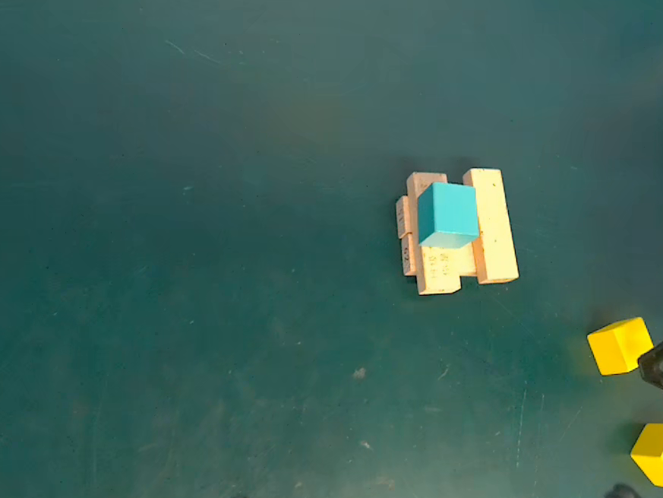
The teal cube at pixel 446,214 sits 11.6 inches from the camera.
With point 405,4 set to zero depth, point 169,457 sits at -4.1 inches.
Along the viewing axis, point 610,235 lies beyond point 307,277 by 2.3 inches.
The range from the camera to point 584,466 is 13.2 inches.
